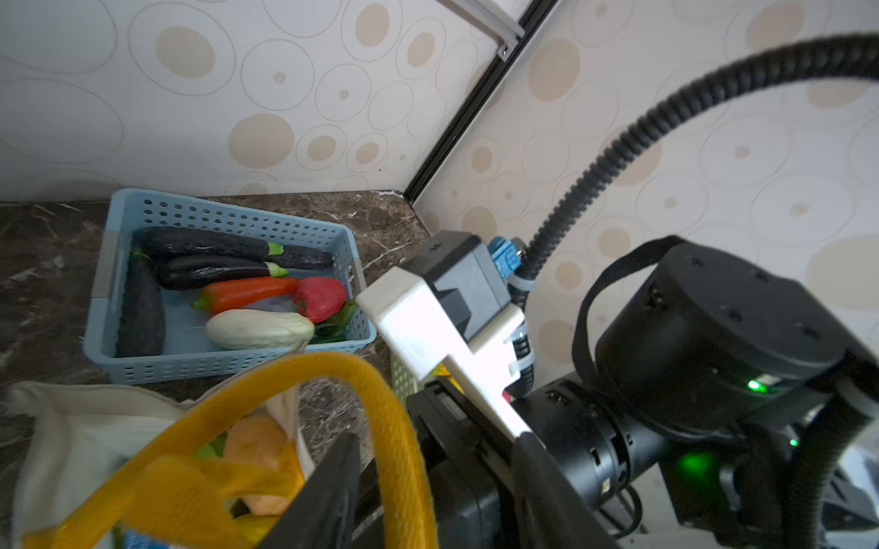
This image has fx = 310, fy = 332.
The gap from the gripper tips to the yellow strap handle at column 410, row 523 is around 2.5 centimetres.
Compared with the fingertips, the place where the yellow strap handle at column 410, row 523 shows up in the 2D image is lower.
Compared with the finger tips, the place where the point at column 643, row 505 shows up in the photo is lower.
